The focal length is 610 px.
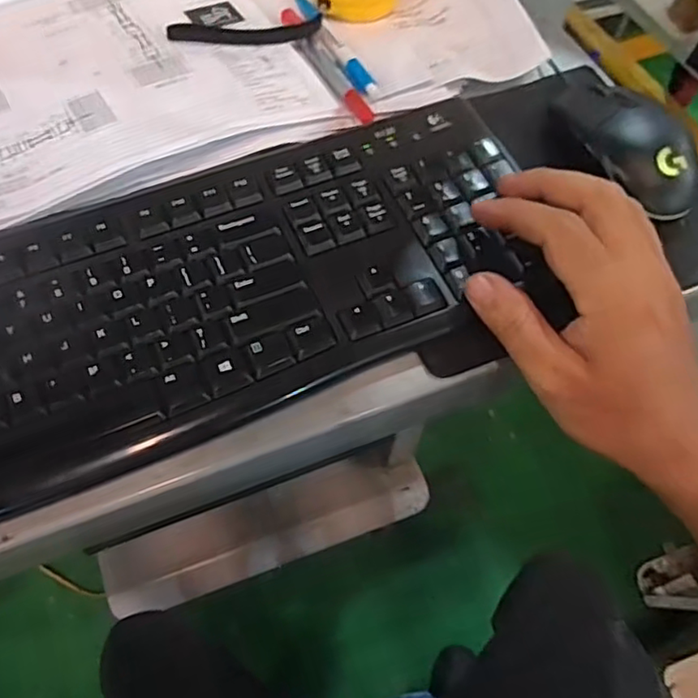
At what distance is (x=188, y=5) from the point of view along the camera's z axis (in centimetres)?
42.4

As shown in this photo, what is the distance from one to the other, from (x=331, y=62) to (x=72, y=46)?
17.1 cm

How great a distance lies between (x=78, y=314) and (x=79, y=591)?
1124 millimetres

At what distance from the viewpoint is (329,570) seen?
1361 millimetres

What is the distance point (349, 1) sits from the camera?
0.45 meters

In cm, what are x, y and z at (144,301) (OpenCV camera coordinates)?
(-10.9, -2.5, 31.2)

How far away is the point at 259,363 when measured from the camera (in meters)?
0.30

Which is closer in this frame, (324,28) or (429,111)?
(429,111)

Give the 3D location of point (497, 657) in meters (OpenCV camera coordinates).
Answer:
(0.154, 0.328, 0.670)

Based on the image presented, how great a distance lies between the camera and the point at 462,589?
55.62 inches

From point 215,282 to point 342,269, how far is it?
0.227 ft

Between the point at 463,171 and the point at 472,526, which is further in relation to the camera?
the point at 472,526

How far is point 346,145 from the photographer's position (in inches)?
14.81

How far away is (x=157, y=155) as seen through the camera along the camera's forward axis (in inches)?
13.79

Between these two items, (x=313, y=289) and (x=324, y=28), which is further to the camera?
(x=324, y=28)

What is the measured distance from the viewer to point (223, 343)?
0.31 metres

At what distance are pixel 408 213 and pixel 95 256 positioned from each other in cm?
17.7

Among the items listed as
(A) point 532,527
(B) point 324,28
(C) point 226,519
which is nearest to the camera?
(B) point 324,28

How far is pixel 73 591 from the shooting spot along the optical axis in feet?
3.94

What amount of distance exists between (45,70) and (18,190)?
0.345 feet

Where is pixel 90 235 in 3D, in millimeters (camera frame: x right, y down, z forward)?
(-144, -63, 325)

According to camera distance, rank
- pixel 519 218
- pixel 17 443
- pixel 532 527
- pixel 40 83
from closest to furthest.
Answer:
1. pixel 17 443
2. pixel 519 218
3. pixel 40 83
4. pixel 532 527

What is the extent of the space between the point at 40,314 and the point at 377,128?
0.758 feet
